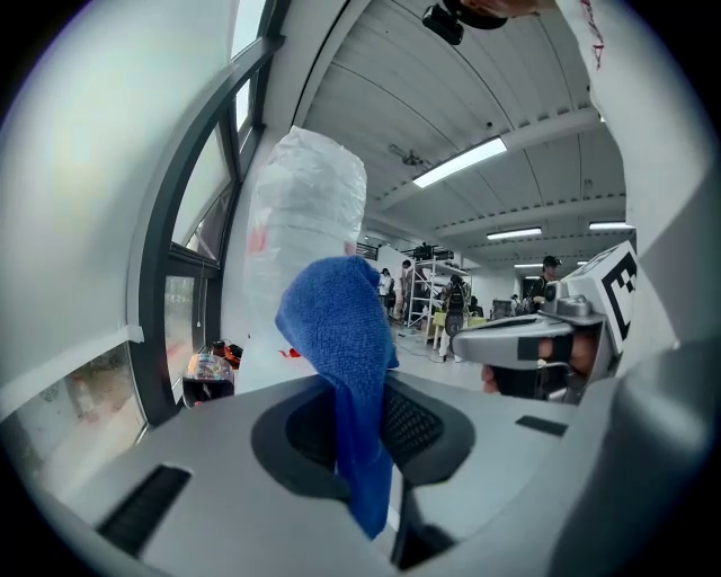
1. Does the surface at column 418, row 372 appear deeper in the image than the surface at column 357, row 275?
Yes
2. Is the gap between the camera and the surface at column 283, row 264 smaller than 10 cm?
No
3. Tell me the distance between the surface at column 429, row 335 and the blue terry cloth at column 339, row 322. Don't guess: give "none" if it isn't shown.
About 390.9 cm
